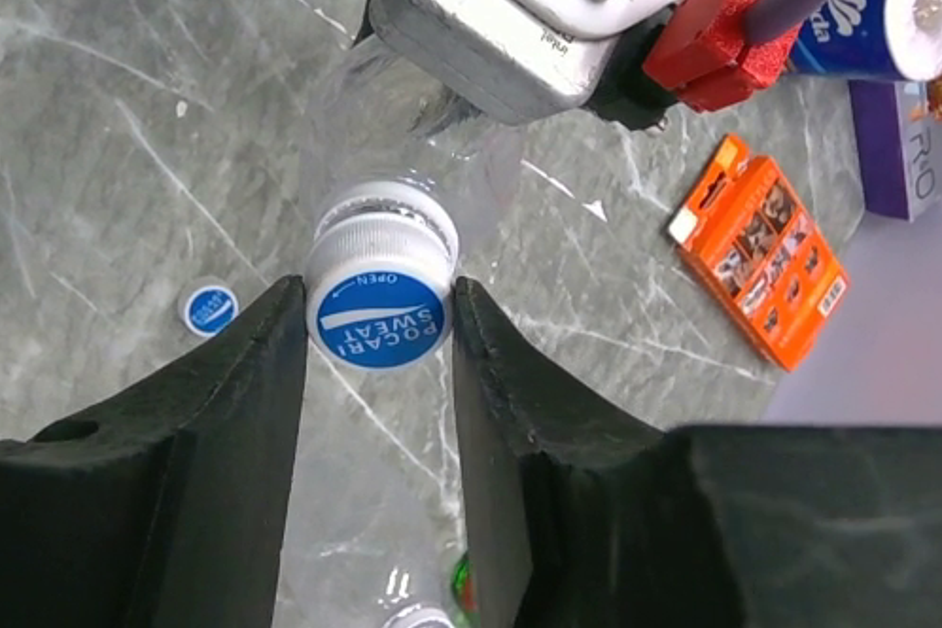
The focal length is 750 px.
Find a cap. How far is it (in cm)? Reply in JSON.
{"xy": [383, 256], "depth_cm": 13.7}
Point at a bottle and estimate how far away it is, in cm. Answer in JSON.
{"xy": [409, 171], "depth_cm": 16.4}
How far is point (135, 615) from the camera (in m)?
0.06
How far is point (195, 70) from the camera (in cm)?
38.8
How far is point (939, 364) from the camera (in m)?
0.60
